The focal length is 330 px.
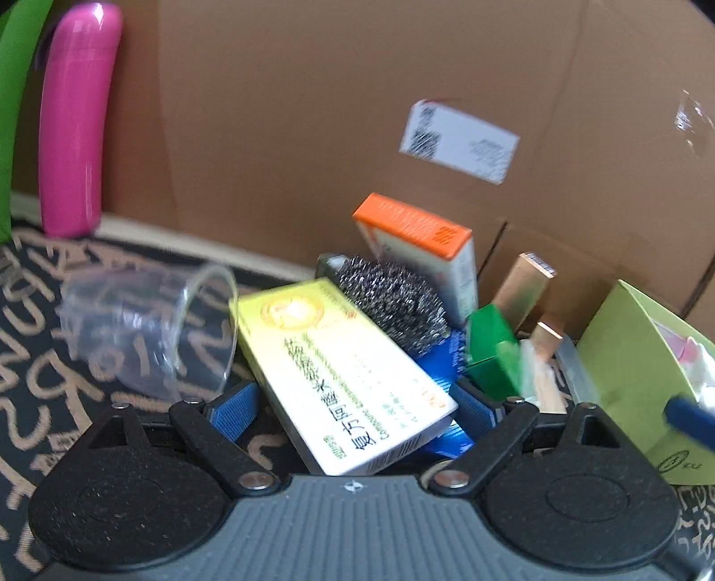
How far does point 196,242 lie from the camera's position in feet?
0.784

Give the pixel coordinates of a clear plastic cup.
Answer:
[148, 331]

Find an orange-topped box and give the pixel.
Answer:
(420, 242)

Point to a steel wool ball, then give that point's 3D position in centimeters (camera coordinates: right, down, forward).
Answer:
[393, 304], at (1.6, -0.6, 18.7)

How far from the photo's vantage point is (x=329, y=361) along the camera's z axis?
13.9cm

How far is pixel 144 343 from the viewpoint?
0.142m

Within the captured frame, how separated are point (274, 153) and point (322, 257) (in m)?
0.085

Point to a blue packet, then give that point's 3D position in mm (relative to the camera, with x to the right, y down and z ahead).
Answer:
(440, 358), at (44, 26, 189)

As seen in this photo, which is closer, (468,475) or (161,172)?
(468,475)

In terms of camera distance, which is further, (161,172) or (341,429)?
(161,172)

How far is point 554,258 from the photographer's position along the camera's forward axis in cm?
24.6

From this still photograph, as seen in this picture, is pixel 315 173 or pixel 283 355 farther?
pixel 315 173

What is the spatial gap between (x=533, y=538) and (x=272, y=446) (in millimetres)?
120

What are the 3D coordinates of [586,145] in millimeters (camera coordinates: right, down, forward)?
(165, -126, 179)

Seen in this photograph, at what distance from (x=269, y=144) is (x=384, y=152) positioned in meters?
0.079

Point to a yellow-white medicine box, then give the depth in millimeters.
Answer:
(340, 376), 134 millimeters

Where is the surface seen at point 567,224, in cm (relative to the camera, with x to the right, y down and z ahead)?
(16.5, -7.4, 22.4)

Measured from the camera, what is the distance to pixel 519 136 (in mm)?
183

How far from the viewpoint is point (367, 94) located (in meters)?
0.174

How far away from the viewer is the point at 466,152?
0.642ft

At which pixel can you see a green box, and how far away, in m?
(492, 353), 0.174 m

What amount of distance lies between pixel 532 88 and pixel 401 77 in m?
0.089

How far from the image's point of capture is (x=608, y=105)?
15.3 cm
